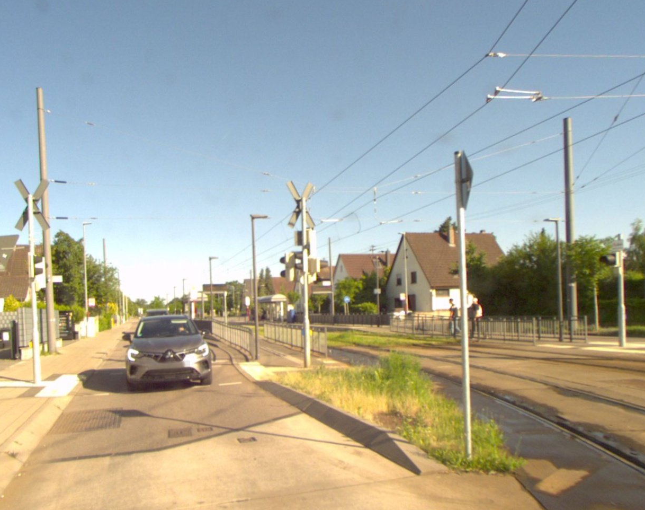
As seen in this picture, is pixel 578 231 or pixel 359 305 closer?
pixel 578 231

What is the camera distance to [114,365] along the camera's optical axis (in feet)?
51.6

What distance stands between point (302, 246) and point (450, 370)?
482 cm

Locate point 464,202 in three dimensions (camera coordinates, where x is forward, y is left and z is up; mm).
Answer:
(4820, -1237, 449)

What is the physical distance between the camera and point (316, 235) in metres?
13.2

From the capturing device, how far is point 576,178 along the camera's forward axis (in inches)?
1088

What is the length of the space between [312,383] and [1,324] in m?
20.2

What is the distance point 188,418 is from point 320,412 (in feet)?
7.11

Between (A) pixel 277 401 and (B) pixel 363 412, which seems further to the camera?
(A) pixel 277 401

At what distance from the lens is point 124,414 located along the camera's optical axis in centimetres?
771

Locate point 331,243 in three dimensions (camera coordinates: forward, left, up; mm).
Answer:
(64368, -518, 1295)

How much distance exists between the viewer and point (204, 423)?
6.94 meters

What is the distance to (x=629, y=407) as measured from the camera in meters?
7.68

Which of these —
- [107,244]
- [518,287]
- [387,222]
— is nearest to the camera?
[387,222]

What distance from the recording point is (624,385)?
9.65 metres

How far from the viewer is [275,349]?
19.5 m

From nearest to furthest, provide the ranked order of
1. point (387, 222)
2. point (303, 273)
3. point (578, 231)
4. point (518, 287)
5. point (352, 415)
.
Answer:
point (352, 415)
point (303, 273)
point (387, 222)
point (578, 231)
point (518, 287)

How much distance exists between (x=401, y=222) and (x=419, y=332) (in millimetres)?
6547

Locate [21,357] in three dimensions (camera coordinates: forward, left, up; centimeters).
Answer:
(1536, 1076, -355)

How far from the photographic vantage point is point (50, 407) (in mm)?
7555

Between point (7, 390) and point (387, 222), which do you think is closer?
point (7, 390)

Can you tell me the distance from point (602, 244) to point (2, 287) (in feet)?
135

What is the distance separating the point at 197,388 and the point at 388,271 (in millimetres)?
57734
